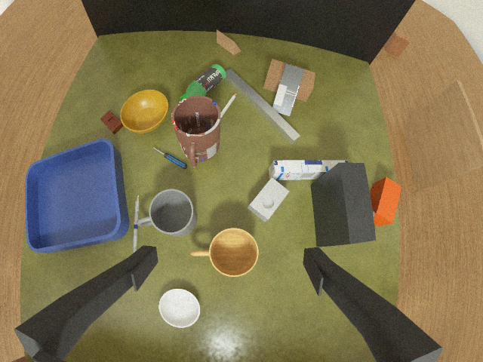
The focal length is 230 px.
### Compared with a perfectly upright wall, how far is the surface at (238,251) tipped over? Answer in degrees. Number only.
90

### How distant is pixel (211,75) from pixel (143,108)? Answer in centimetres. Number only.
18.9

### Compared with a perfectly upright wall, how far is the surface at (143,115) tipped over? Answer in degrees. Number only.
89

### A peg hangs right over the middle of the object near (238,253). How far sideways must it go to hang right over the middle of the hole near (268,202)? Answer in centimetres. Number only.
11.8

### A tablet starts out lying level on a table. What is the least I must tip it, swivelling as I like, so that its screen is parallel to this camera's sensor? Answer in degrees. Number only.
18

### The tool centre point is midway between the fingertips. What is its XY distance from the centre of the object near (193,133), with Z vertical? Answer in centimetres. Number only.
24.4

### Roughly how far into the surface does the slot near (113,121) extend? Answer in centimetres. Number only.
0.5

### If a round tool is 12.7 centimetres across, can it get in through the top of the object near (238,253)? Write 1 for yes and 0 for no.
0

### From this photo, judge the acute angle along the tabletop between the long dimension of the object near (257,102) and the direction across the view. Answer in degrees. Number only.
50

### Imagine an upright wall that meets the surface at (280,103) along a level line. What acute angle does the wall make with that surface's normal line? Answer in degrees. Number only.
42

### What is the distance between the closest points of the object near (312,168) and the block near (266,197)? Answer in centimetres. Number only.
0.5

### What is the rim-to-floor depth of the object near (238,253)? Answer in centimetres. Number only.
6.7

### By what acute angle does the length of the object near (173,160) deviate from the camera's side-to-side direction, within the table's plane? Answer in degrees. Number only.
30

